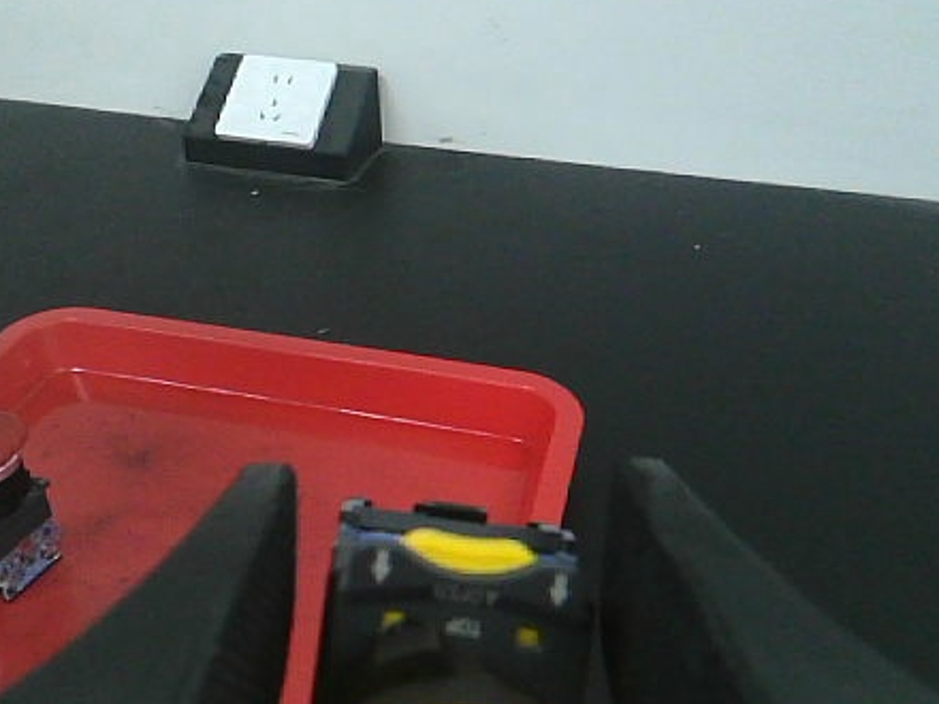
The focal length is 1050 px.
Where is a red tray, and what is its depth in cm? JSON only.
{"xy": [146, 412], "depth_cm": 58.8}
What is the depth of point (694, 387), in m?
0.619
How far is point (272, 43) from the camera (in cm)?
92.3
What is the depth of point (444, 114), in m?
0.915
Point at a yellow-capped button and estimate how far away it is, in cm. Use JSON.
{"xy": [474, 555], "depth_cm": 10.9}
